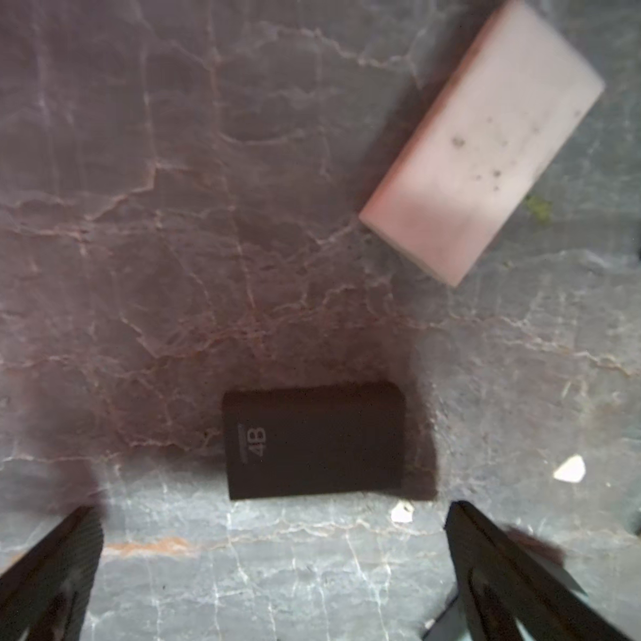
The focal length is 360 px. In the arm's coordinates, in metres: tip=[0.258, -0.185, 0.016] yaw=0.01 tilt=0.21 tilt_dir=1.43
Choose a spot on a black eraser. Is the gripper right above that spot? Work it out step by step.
Black eraser: pixel (312, 442)
Where the gripper would land: (272, 501)
Error right in the picture: about 0.009 m
Error up in the picture: about 0.024 m
Picture right, in the arm's axes = (cos(yaw), sin(yaw)) = (cos(0.01), sin(0.01)) = (1.000, 0.010)
Picture up, in the arm's axes = (-sin(yaw), cos(yaw)) = (-0.010, 1.000)
Move = error right * picture right + error up * picture up = 0.009 * (1.000, 0.010) + 0.024 * (-0.010, 1.000) = (0.009, 0.024) m
Goal = tip + move = (0.258, -0.185) + (0.009, 0.024) = (0.267, -0.161) m
Distance to move = sqrt(0.009^2 + 0.024^2) = 0.026 m
Lined up (within 0.02 m)? 0.026 >= 0.02, so no
